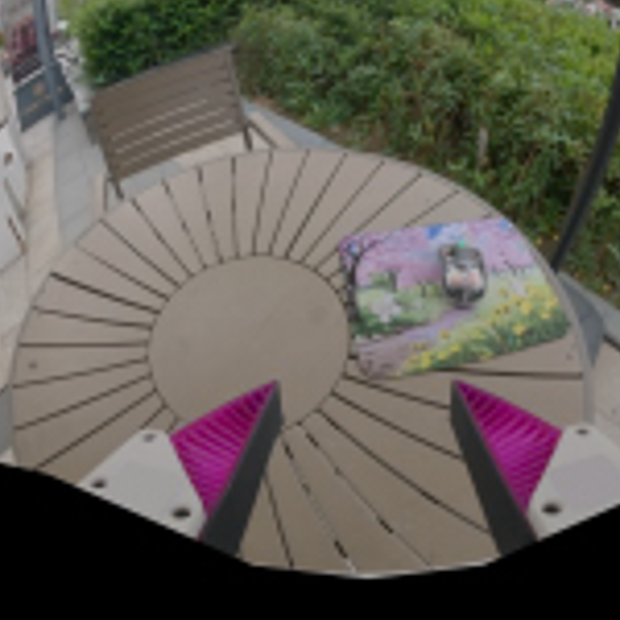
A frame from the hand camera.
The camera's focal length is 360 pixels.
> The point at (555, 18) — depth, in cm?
about 149.0 centimeters
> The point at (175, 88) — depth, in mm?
about 919 millimeters
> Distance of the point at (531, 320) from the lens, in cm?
about 39.0 centimeters
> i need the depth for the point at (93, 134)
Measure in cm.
about 256.7 centimeters
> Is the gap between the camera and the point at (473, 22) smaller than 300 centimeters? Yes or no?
yes
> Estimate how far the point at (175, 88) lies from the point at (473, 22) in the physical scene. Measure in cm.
about 184.4 centimeters
